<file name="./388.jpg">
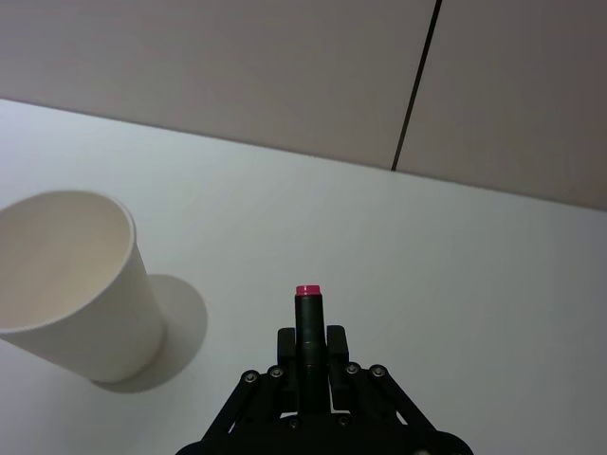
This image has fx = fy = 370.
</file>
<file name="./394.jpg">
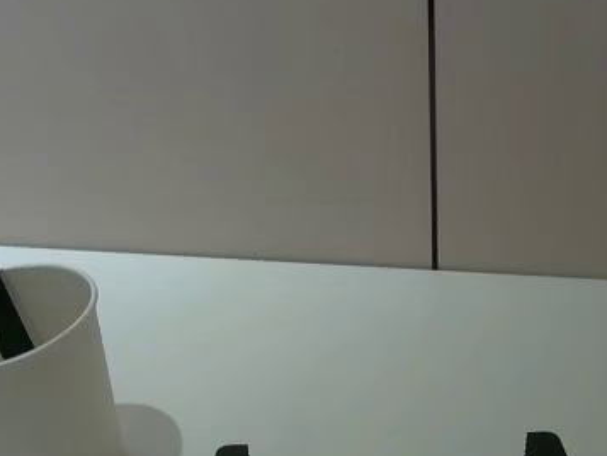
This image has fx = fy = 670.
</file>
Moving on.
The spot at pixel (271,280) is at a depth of 54.3 cm.
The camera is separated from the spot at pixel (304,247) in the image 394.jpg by 55.4 cm.
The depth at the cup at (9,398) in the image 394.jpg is 29.8 cm.
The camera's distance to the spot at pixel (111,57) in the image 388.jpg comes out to 38.0 cm.
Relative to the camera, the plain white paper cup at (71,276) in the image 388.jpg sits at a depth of 24.5 cm.
